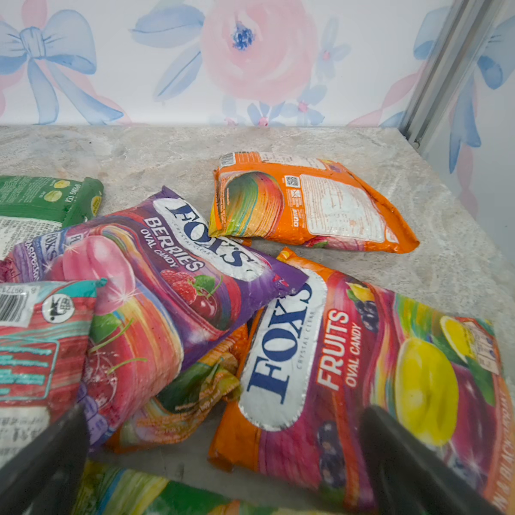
In this image, the orange packet at (x=286, y=199) sits on the gripper's right.
Seen from the hand camera, aiming at the orange packet at (x=286, y=199) calls for a shift up.
Along the tool axis, the orange packet at (x=286, y=199) sits beyond the tool tip by 0.16 meters.
